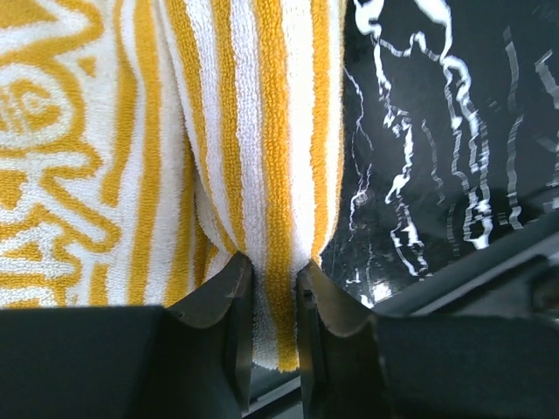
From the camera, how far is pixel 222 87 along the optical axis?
11.1 centimetres

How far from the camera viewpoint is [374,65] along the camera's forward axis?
19.6cm

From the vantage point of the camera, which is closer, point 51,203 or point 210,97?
point 210,97

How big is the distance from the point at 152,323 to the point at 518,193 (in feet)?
0.99

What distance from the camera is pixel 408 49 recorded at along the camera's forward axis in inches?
7.93

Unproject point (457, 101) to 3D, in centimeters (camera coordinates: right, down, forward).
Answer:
(11.6, -7.3, 22.2)

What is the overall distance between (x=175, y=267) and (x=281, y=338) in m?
0.06

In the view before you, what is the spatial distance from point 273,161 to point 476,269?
0.23 m

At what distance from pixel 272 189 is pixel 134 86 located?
7.4cm

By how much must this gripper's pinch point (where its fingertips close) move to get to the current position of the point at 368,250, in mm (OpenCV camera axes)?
(60, 6, 76)

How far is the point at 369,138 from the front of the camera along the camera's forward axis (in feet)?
0.68

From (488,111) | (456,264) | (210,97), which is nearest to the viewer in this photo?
(210,97)

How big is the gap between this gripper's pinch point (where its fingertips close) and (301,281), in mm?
44

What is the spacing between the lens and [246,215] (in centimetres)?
11.9

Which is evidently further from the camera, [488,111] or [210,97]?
[488,111]

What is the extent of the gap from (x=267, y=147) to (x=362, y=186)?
0.377 feet

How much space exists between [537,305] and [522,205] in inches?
3.63

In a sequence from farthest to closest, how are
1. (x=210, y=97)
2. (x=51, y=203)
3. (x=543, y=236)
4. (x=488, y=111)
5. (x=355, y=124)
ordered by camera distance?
(x=543, y=236) → (x=488, y=111) → (x=355, y=124) → (x=51, y=203) → (x=210, y=97)

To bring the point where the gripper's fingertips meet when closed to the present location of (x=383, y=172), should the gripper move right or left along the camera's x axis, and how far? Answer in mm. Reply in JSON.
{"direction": "right", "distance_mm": 67}

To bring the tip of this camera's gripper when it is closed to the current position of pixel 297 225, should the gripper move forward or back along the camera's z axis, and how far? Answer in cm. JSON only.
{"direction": "back", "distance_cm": 2.8}

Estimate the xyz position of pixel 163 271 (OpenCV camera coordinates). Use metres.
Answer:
(-0.052, 0.026, 0.151)

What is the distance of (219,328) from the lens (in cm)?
6.4

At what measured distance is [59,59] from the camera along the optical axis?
12.8 cm

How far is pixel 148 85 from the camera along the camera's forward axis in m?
0.14

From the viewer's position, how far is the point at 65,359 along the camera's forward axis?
3.1 centimetres

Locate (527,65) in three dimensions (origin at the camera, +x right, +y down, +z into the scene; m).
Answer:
(0.171, -0.102, 0.234)
